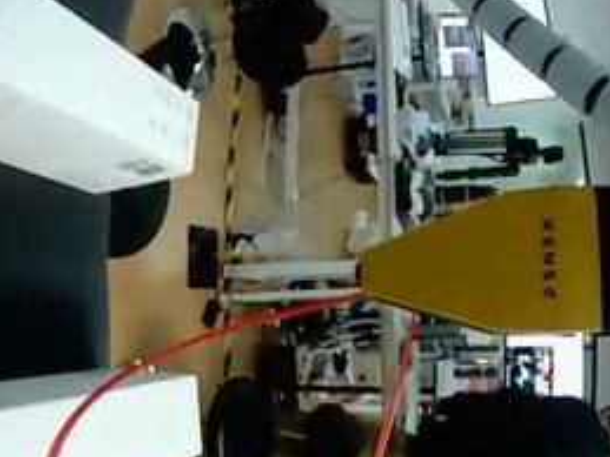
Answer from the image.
> How much greater is the camera distance to pixel column 220, row 422 than to pixel column 93, row 380, in m?
About 0.91 meters.
> How far does the camera sit from pixel column 175, row 55, in m?
The camera is 1.81 meters from pixel column 175, row 55.
> What depth does the camera see pixel column 229, row 161 at, in m?
Estimated at 2.19 meters.
> Estimate the distance from the camera to pixel column 427, row 27. (Unit: m)
Depth: 2.28 meters.
